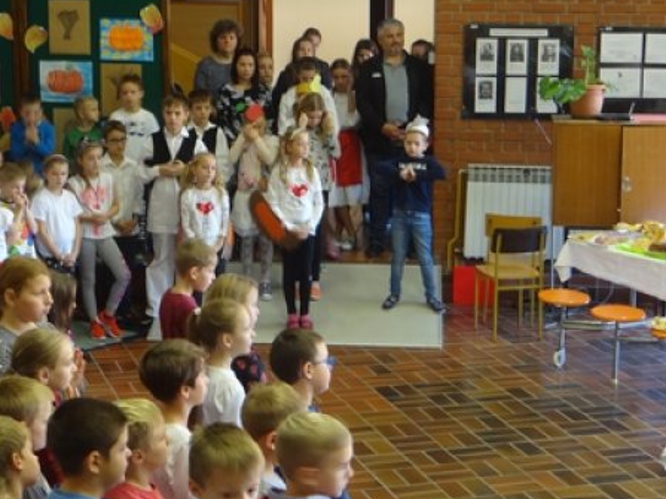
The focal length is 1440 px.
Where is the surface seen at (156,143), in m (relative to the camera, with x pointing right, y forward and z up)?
(-1.22, 10.02, 0.73)

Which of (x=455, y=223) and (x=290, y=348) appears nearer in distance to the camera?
(x=290, y=348)

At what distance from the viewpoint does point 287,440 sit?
12.2ft

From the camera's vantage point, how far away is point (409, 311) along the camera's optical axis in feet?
34.9

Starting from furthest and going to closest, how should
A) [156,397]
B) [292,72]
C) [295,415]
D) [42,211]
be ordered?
[292,72] → [42,211] → [156,397] → [295,415]

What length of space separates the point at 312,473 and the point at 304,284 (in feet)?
20.5

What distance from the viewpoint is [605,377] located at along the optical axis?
29.9 feet

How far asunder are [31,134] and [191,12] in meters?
6.22

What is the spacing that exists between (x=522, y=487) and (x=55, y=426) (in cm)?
385

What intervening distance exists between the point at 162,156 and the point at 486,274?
95.1 inches

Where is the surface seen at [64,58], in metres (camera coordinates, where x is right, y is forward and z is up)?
(-1.97, 10.64, 1.40)

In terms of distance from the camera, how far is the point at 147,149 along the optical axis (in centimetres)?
1008

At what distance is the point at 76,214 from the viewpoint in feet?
31.1

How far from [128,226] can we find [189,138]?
746 millimetres

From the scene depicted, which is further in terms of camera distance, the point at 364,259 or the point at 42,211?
the point at 364,259

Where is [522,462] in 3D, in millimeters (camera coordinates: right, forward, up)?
(996, 7525, -1121)

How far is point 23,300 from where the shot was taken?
5219 mm

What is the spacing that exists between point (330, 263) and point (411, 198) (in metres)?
1.18

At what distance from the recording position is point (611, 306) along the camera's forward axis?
906cm

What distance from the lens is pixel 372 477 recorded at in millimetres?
7277

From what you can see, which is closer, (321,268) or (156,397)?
(156,397)

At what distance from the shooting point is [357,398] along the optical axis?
8656 millimetres

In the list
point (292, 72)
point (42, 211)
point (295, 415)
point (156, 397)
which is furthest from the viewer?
point (292, 72)
